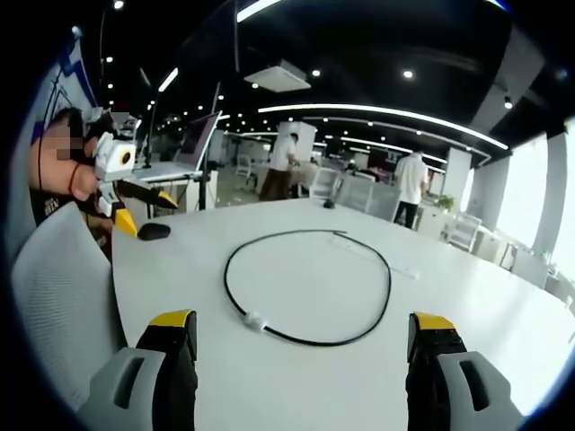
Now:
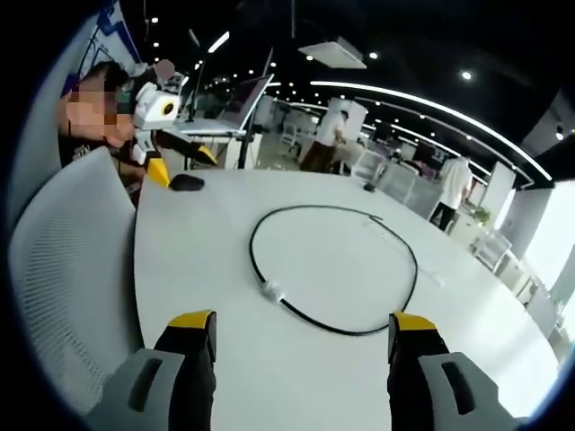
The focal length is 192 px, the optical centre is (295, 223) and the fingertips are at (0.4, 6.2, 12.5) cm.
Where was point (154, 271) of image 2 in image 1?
[140, 321]
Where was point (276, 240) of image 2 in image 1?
[249, 272]
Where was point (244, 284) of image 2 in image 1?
[226, 319]
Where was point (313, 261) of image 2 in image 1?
[286, 286]
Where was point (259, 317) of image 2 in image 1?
[245, 347]
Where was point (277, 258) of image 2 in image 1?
[252, 289]
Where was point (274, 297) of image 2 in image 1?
[258, 326]
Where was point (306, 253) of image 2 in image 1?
[279, 280]
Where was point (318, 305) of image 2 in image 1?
[300, 325]
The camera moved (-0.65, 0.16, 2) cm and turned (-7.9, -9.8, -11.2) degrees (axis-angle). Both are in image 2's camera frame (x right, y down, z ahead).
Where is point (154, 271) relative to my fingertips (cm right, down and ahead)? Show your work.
In image 1: (140, 321)
Lens distortion: too large to triangulate
Depth ~ 21.8 cm
Right of the camera ~ -20.7 cm
Down from the camera ~ 7.0 cm
From the fingertips = (right, down, depth) - fingertips = (-20.7, 7.0, 21.8) - (0.4, 6.2, 12.5) = (-21.1, 0.8, 9.3) cm
If I closed now, would that point be between the fingertips? no
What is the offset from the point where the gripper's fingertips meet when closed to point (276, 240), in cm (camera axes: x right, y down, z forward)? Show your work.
In image 1: (249, 272)
Lens distortion: small
Corrected for the turn = (249, 272) rotated by (7.9, 9.8, 11.2) degrees = (278, 238)
Parallax in x = 278 - 276 = 2 px, too small to triangulate
Depth ~ 37.5 cm
Right of the camera ~ -3.9 cm
Down from the camera ~ 3.3 cm
From the fingertips = (right, down, depth) - fingertips = (-3.9, 3.3, 37.5) - (0.4, 6.2, 12.5) = (-4.3, -2.9, 25.0) cm
If I closed now, would that point be between the fingertips? no
